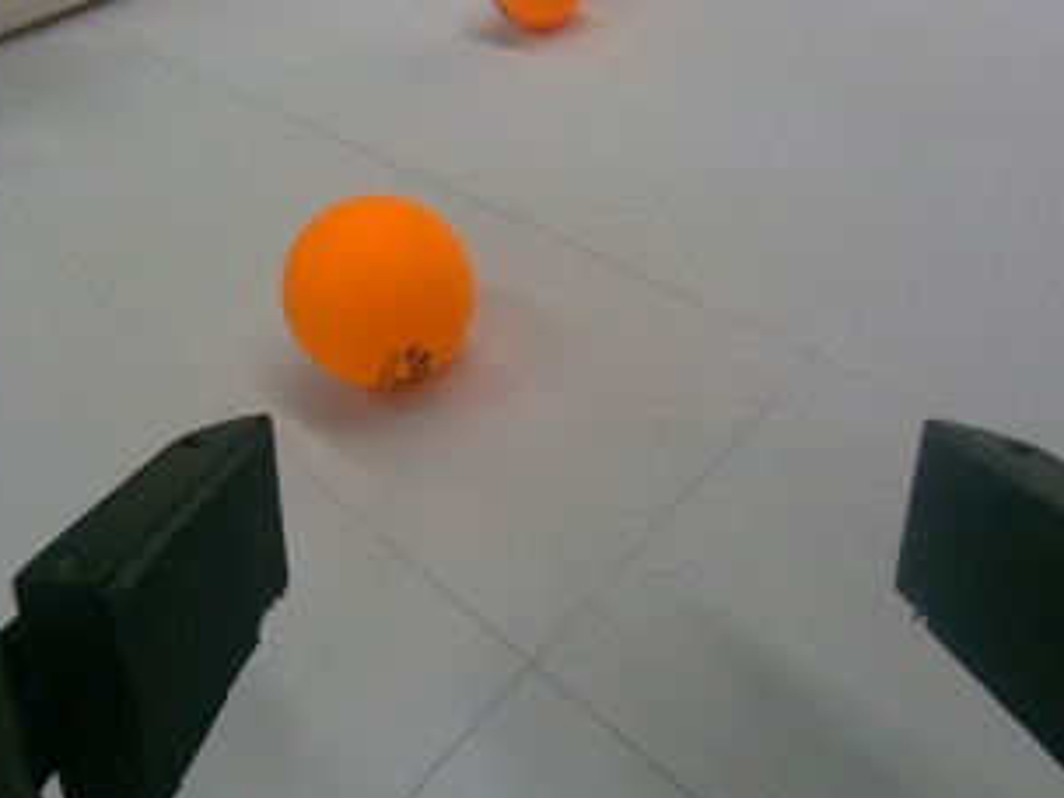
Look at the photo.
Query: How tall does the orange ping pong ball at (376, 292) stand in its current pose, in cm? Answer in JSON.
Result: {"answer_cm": 3.8}
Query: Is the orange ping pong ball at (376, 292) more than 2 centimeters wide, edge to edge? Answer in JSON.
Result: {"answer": true}
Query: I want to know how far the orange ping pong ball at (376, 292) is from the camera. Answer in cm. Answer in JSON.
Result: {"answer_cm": 14.6}
